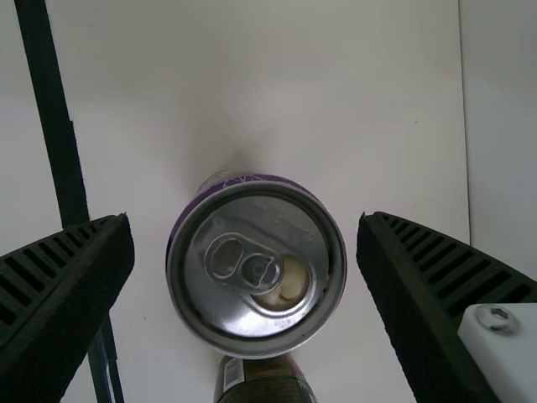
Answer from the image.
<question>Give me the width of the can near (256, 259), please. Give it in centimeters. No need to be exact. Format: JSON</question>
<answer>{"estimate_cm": 6}</answer>
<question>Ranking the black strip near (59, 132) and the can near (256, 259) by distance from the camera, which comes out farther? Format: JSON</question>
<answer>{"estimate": "black strip"}</answer>
